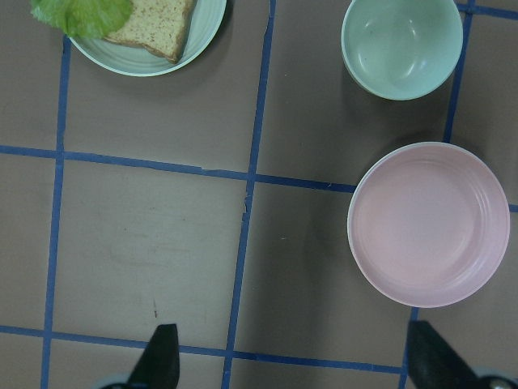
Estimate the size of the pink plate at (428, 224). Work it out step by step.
Physical size ≈ 20.0 cm
Edge pixels: (355, 261), (502, 188)
Size in pixels = √((502 - 355)² + (261 - 188)²) = 164 px
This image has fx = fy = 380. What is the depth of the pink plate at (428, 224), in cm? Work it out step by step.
Distance from the camera = focal length · physical size / size in pixels = 380 · 20.0 / 164 = 46.3 cm
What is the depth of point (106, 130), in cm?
47.3
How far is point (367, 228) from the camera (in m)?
0.484
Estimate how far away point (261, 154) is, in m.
0.482
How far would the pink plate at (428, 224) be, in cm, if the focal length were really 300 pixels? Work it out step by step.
Distance from the camera = focal length · physical size / size in pixels = 300 · 20.0 / 164 = 36.6 cm
